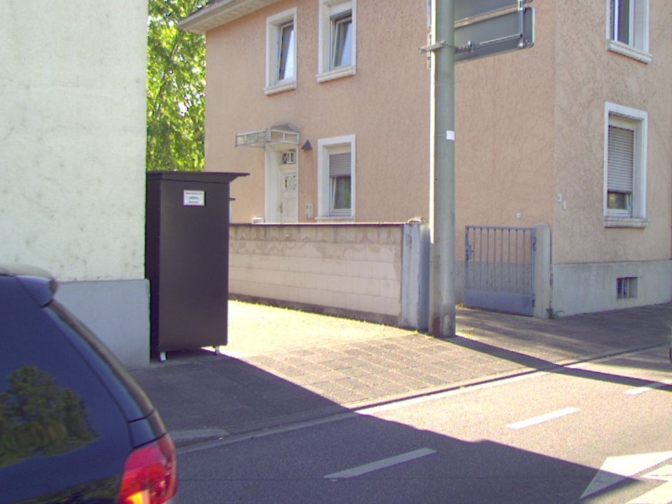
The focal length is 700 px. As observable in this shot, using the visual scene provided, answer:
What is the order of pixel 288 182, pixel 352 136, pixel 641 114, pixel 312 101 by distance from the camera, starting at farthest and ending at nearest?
pixel 288 182 → pixel 312 101 → pixel 352 136 → pixel 641 114

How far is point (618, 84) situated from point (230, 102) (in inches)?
415

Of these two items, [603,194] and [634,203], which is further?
[634,203]

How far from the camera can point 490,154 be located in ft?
43.2

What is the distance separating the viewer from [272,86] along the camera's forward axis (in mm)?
18113

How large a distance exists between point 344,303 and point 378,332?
1776mm

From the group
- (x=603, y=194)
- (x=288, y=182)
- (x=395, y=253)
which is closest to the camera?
(x=395, y=253)

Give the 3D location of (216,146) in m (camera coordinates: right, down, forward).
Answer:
(-3.48, -2.96, 20.40)

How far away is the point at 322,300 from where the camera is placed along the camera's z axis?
11551 millimetres

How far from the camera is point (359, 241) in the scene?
35.5ft

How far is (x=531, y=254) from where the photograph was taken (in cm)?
1253

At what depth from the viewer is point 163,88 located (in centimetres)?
3068

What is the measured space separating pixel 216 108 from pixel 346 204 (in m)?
5.85

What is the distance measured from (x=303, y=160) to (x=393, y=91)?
11.0ft

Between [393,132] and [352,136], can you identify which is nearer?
[393,132]

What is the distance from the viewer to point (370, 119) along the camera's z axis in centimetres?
1553

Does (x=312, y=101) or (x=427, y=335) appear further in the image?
(x=312, y=101)

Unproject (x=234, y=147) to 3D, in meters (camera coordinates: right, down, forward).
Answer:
(-2.83, -2.85, 19.65)

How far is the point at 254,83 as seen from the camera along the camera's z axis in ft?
62.0

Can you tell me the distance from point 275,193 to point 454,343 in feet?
33.7

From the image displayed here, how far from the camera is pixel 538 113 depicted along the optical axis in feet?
40.6

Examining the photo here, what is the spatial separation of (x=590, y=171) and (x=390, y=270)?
488 centimetres

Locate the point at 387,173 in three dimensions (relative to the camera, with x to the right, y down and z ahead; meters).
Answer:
(1.12, -1.64, 15.21)
